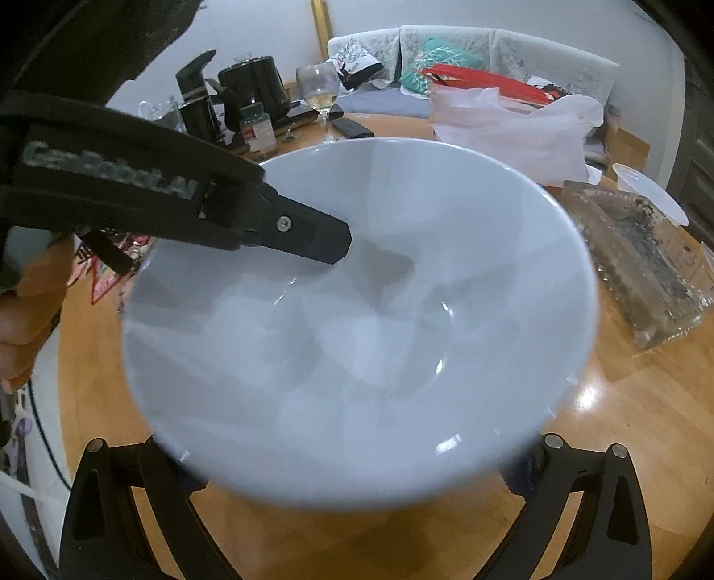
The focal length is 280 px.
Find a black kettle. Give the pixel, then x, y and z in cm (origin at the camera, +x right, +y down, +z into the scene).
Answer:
(255, 85), at (-18.6, -40.3, 36.1)

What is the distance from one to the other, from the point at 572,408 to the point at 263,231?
0.16 meters

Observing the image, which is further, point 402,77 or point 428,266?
point 402,77

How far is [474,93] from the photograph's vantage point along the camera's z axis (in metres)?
0.18

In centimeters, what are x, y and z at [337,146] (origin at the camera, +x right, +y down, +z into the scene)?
(-0.8, -6.7, 10.3)

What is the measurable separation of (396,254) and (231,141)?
0.50 meters

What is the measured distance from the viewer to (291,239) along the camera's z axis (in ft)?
0.31

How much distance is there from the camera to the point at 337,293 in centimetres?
12.7

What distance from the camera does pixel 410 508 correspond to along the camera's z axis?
0.09 m

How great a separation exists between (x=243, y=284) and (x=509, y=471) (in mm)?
127

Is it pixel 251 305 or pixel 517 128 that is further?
pixel 517 128

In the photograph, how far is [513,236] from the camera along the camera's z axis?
3.31 inches

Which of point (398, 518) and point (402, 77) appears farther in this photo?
point (402, 77)

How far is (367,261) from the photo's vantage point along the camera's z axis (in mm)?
126

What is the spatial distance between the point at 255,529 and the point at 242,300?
109mm

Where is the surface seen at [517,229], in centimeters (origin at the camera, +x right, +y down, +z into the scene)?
(5.6, -2.6, 8.2)

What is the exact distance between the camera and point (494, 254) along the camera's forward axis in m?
0.09

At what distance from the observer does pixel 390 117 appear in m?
0.45
